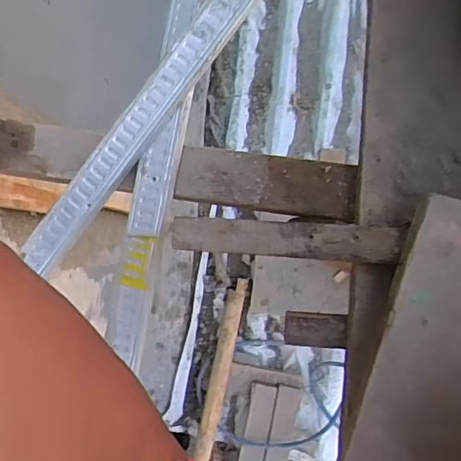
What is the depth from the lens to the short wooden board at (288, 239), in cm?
46.4
